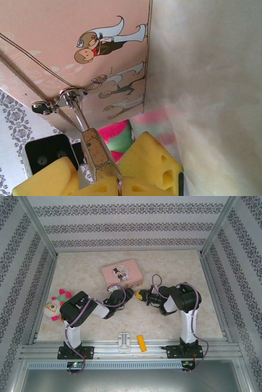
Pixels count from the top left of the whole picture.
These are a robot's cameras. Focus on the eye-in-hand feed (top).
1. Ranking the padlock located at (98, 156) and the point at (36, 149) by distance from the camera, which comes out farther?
point at (36, 149)
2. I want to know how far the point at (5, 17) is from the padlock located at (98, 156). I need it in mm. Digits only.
68
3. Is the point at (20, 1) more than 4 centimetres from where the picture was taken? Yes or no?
yes
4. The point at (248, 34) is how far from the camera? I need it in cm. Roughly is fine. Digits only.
5
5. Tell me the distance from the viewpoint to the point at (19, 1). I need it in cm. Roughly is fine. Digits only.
8
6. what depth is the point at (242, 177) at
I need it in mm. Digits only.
80
